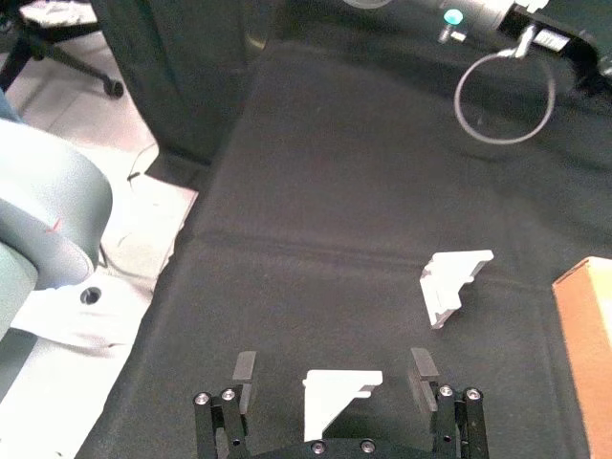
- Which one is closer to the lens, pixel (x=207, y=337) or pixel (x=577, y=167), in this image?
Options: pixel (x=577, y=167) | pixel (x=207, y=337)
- pixel (x=207, y=337)
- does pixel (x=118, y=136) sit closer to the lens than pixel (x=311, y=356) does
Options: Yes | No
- No
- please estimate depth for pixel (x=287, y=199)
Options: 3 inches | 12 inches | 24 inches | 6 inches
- 12 inches
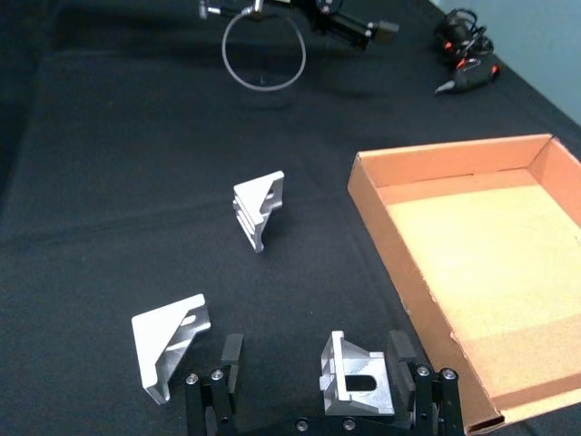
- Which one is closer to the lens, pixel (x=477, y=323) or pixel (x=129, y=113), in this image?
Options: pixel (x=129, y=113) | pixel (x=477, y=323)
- pixel (x=477, y=323)
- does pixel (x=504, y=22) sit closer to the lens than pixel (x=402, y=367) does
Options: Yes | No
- No
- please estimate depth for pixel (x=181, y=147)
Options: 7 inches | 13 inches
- 13 inches
